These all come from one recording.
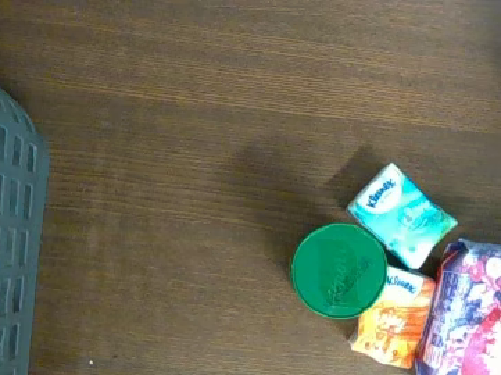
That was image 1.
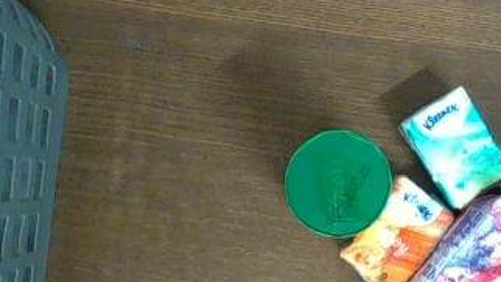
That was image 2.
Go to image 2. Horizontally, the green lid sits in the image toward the right.
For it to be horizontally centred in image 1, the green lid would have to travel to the left.
